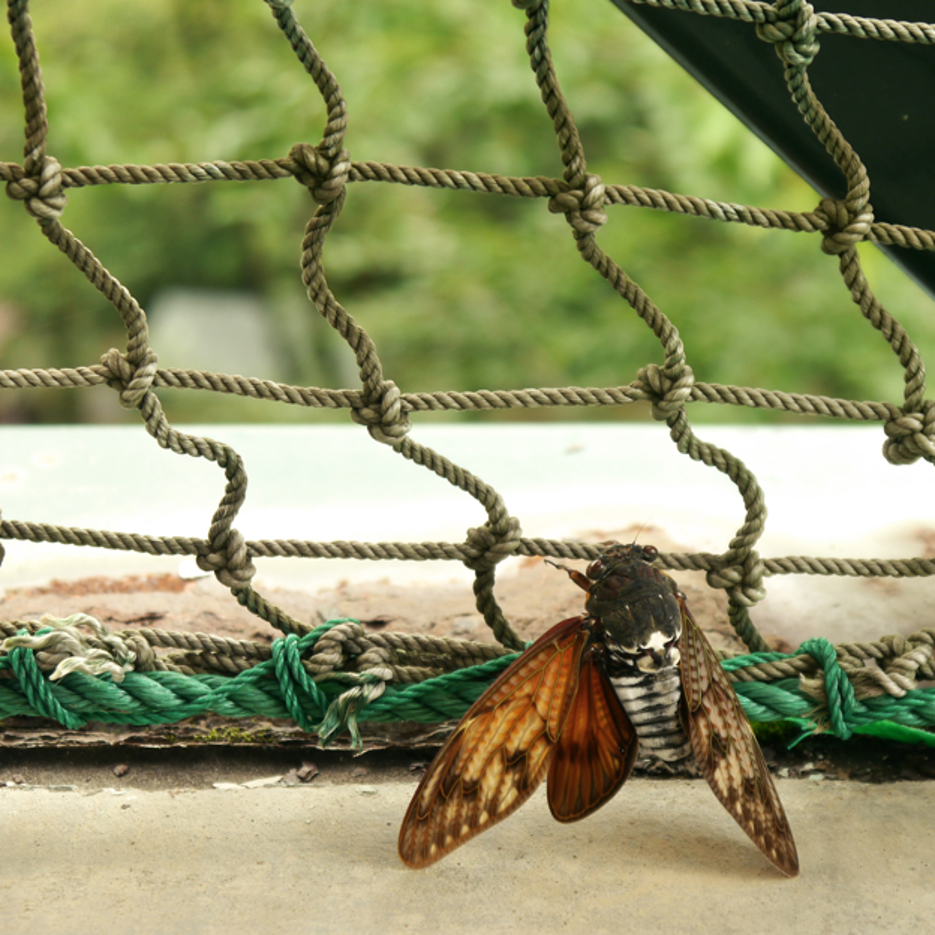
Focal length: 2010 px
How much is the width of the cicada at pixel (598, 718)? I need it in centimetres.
5 centimetres
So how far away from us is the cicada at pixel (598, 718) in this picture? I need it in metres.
I'd say 0.31 metres.
